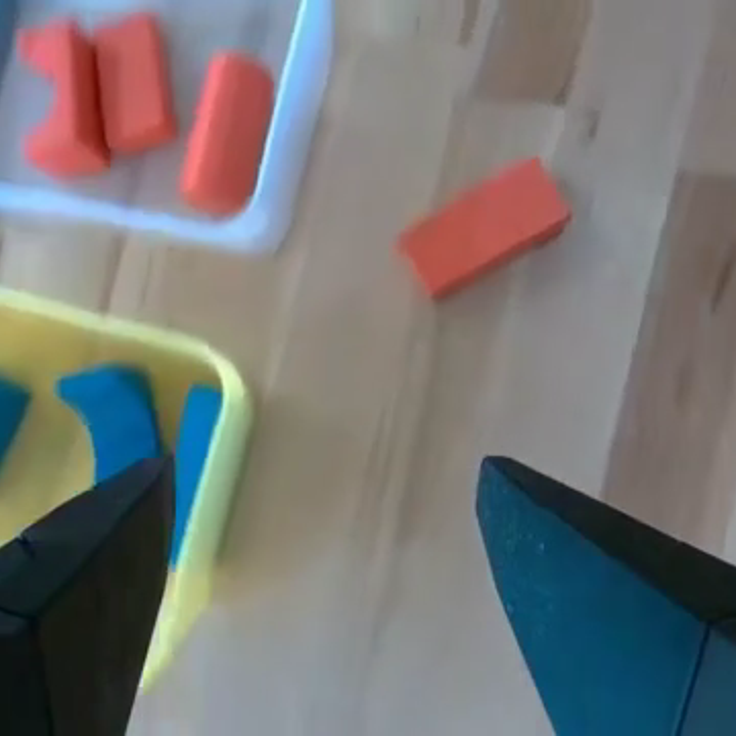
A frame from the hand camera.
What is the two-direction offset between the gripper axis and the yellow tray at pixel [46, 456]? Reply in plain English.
The gripper should go 12.0 cm to the left and 8.7 cm down.
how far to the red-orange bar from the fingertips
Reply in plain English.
It's 17.6 cm.
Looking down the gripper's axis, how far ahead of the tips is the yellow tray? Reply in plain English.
About 18.1 cm along the axis.
